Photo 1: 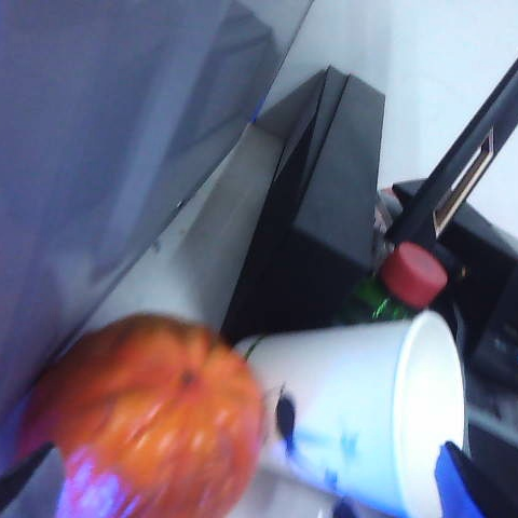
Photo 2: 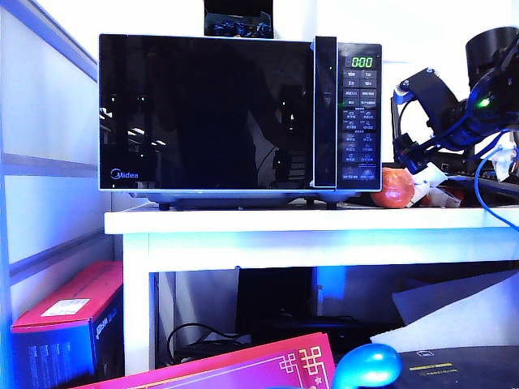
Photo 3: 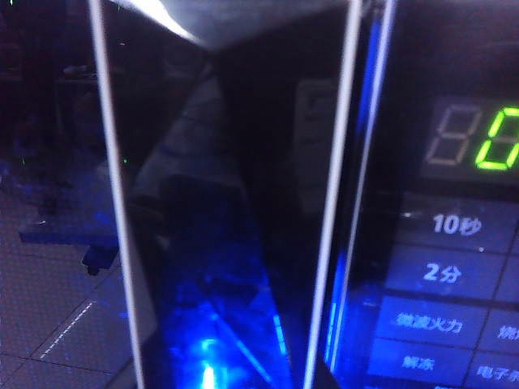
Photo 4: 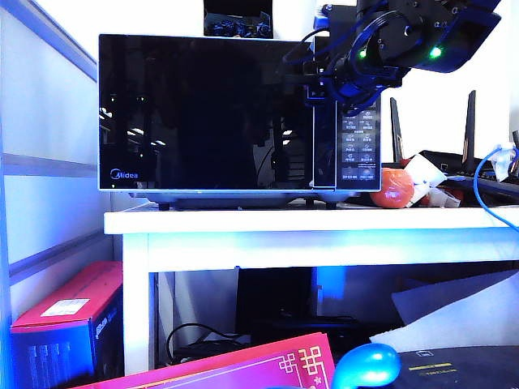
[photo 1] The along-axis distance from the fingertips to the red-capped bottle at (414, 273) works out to 4.8 inches.
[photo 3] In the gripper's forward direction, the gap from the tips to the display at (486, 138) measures 0.7 inches.
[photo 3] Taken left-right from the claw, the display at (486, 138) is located 2.3 inches right.
